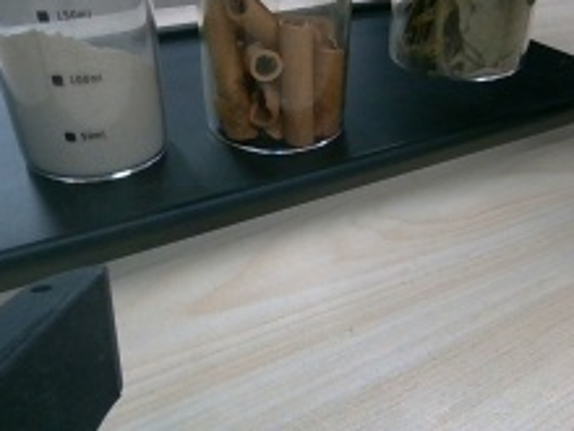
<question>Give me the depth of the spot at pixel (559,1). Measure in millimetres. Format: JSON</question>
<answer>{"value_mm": 512}</answer>
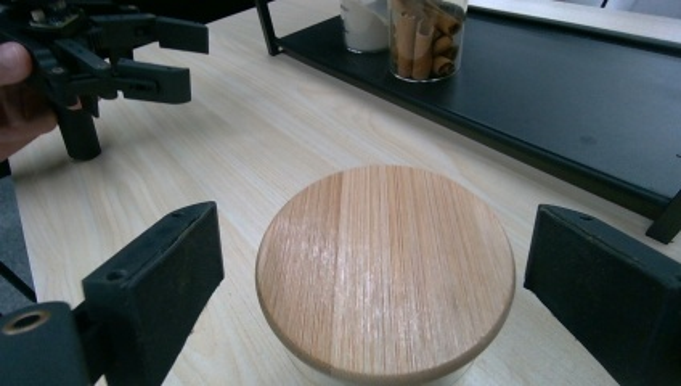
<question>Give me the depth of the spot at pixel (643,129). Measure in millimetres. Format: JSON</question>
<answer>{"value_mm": 229}</answer>
